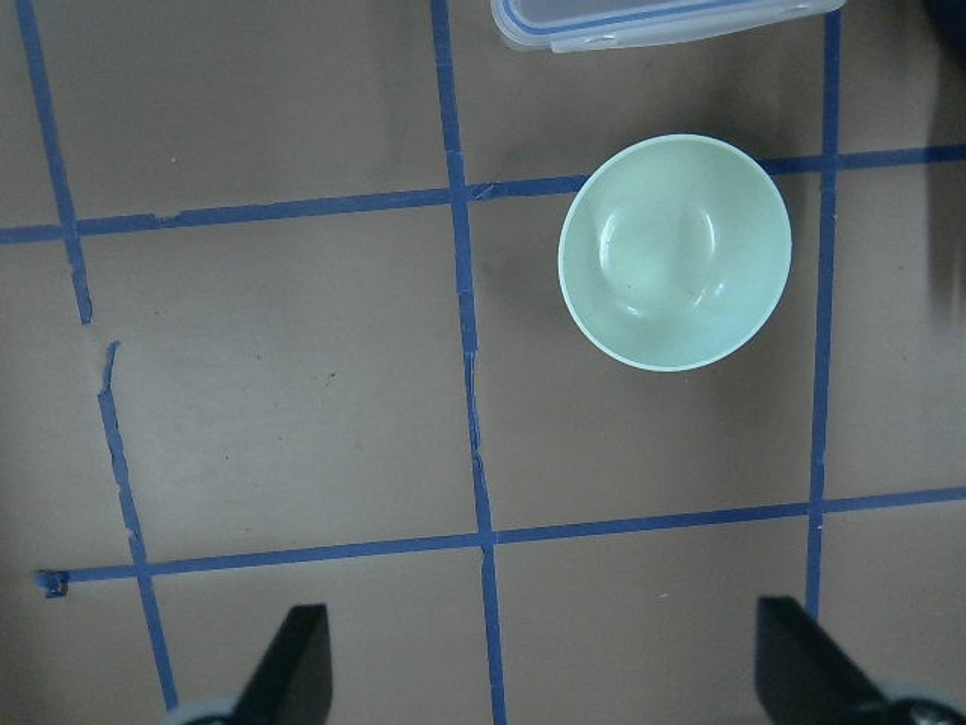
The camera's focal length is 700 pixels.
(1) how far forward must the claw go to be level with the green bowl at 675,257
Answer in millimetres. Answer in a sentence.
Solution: Counting only the direction the gripper points, the green bowl at 675,257 is ahead of the jaw tips by 308 millimetres.
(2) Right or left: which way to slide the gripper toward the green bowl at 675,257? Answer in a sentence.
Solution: The side of the gripper that the green bowl at 675,257 is on is the right.
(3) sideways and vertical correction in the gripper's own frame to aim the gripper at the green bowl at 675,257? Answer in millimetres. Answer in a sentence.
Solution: To center the green bowl at 675,257 on the tool axis, the gripper moves 110 millimetres right and 92 millimetres up.
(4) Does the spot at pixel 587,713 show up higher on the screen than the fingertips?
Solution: No.
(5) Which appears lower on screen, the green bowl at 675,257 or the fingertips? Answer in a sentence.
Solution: In the picture, the fingertips appear lower than the green bowl at 675,257.
